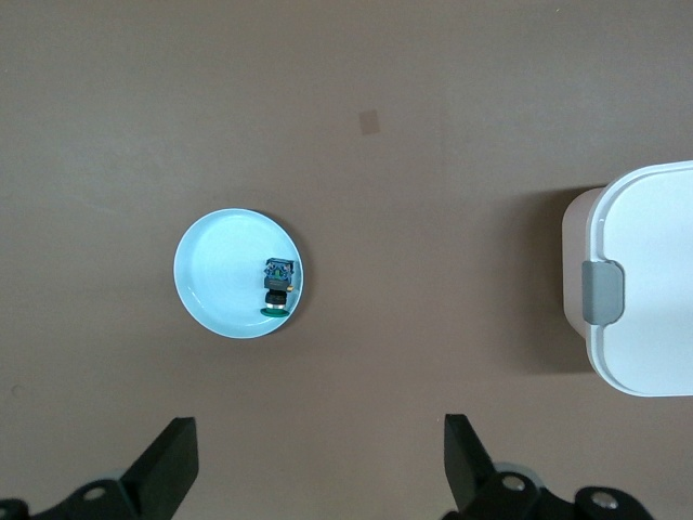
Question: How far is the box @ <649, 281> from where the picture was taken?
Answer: around 41.5 cm

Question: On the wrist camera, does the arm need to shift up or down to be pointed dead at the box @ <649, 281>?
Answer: up

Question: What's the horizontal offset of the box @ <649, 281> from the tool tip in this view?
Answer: right: 30.9 cm

